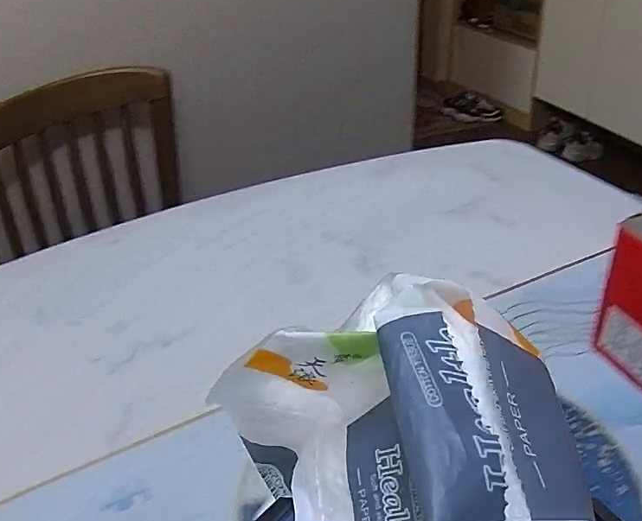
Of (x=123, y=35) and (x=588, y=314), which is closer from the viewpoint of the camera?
(x=588, y=314)

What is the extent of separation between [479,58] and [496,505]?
10.533 ft

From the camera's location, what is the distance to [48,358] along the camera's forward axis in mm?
493

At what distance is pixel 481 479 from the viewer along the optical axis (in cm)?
9.8

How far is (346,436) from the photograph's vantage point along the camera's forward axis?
12.8 cm

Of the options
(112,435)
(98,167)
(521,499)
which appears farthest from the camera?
(98,167)

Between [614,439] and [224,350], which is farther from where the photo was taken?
[224,350]

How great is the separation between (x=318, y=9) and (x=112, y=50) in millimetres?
439

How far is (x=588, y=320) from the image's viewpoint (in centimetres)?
50.0

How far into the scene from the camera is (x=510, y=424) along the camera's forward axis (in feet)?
0.35

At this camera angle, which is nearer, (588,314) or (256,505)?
(256,505)

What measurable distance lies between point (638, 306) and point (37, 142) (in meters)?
1.07

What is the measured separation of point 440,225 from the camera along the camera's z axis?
63.8cm

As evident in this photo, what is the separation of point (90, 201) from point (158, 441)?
2.969ft

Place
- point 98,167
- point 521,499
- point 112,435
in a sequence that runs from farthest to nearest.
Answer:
point 98,167
point 112,435
point 521,499

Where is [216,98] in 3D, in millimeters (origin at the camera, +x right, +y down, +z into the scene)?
(-222, -336, 1311)

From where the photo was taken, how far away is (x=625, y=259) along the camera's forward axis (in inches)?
16.30

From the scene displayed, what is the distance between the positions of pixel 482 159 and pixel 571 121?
7.140ft

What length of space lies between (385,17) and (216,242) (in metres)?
0.97

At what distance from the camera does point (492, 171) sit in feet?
2.45

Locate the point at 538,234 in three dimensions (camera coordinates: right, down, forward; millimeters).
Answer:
(214, -29, 620)

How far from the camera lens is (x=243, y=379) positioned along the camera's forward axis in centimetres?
14.3

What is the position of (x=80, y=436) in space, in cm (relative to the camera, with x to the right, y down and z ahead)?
(-17.1, 11.5, 42.0)
